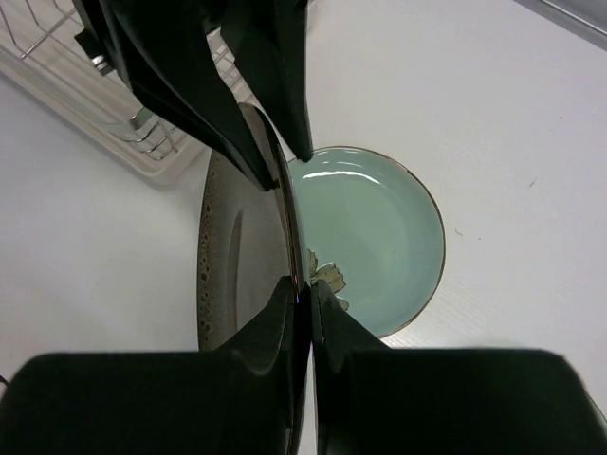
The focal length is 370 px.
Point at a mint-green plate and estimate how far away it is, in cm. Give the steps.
Pixel: (372, 223)
Endpoints: (356, 148), (392, 332)
Span in the image = √((392 - 356)² + (332 - 148)²) = 187 px
True span ≈ 19.3 cm
Depth = focal length · true span / span in the image = 370 · 19.3 / 187 = 38.2 cm
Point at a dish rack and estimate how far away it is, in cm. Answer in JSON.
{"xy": [43, 57], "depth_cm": 41.9}
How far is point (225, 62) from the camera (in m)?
0.402
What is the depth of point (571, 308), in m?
0.372
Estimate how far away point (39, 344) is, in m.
0.358
